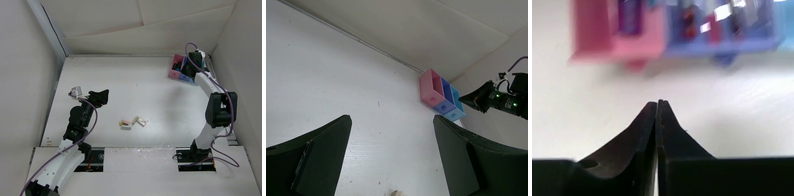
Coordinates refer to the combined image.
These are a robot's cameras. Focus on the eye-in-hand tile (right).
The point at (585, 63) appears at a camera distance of 30 cm.
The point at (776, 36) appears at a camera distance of 18 cm.
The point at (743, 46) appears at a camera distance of 18 cm.
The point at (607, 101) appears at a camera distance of 30 cm.
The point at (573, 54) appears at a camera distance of 22 cm.
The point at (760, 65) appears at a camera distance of 25 cm.
